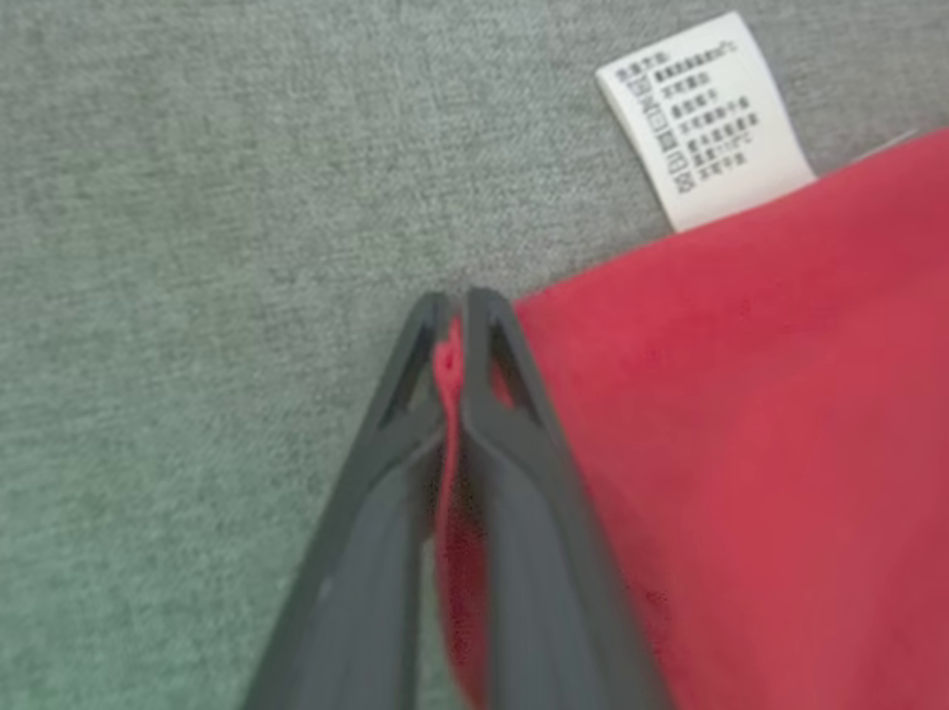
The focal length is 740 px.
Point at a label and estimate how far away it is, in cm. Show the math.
Position in the image: (694, 90)
Endpoints: (668, 38), (741, 210)
Apparent size = √((741 - 668)² + (210 - 38)²) = 187 px
Real size ≈ 2.9 cm
Distance = focal length · real size / apparent size = 740 · 2.9 / 187 = 11.5 cm
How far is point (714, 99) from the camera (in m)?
0.114
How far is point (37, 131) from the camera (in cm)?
9.4
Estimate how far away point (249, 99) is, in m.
0.100
